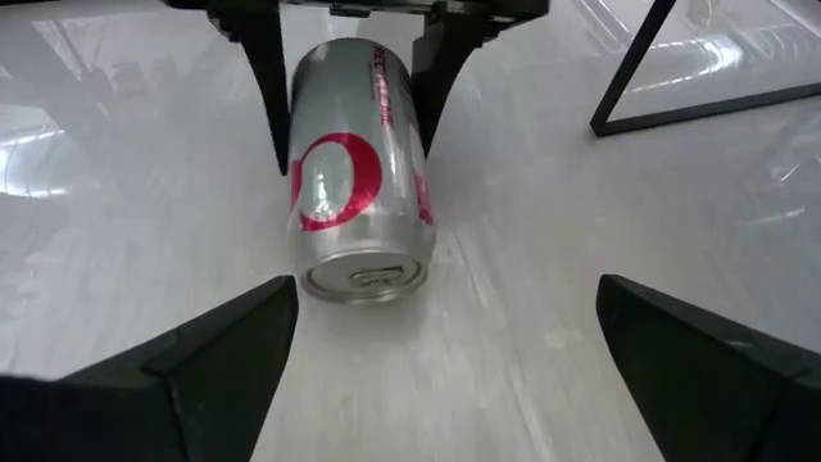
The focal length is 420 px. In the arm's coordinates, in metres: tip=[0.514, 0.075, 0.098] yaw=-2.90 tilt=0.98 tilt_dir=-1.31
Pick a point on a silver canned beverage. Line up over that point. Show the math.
Silver canned beverage: pixel (361, 222)
Going straight down, the gripper lands at: (438, 394)
Gap right in the picture ≈ -0.028 m
Gap up in the picture ≈ 0.041 m
Picture right, in the arm's axes = (cos(yaw), sin(yaw)) = (cos(-2.90), sin(-2.90)) = (-0.971, -0.239)
Picture up, in the arm's axes = (-sin(yaw), cos(yaw)) = (0.239, -0.971)
Move = gap right × picture right + gap up × picture up = -0.028 × (-0.971, -0.239) + 0.041 × (0.239, -0.971) = (0.037, -0.033) m
New position = tip + move = (0.514, 0.075) + (0.037, -0.033) = (0.551, 0.042) m
Distance to move = √(0.037² + (-0.033)²) = 0.050 m
Lined up to begin with (within 0.02 m)? 0.050 ≥ 0.02, so no
